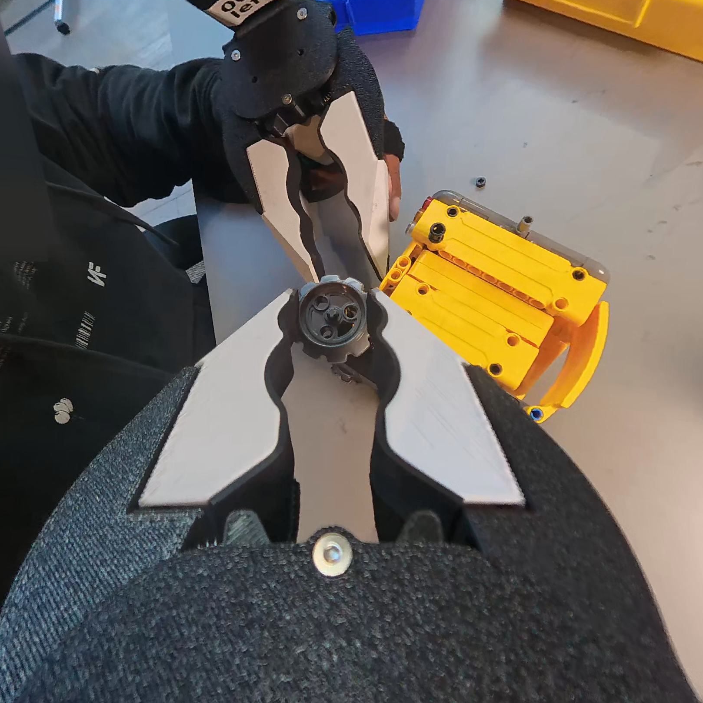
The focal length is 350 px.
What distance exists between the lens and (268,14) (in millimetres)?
178

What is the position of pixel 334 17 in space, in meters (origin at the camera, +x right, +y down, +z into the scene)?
(-0.010, -0.185, 0.180)

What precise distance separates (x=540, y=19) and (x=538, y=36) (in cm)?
1.8

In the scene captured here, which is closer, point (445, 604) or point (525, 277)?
point (445, 604)

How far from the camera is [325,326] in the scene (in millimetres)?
147

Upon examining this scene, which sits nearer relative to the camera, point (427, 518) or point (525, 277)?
point (427, 518)

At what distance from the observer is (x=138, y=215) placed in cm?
140.2

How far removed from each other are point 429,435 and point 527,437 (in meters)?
0.021

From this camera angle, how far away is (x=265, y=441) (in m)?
0.074

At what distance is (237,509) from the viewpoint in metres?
0.065

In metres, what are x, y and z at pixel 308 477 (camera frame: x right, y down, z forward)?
(-0.035, 0.098, 0.284)

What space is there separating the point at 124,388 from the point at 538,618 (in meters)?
0.270

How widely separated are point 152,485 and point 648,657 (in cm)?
7.8

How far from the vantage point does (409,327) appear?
0.363 feet

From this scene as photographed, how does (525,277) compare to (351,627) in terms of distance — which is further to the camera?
(525,277)

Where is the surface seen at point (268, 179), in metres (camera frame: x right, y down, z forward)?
(-0.050, -0.103, 0.200)

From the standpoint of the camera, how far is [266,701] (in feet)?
0.136

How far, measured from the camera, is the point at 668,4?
9.03 inches

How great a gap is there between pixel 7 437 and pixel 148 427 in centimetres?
18.3

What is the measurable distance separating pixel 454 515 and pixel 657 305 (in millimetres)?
260

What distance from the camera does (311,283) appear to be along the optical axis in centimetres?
14.8
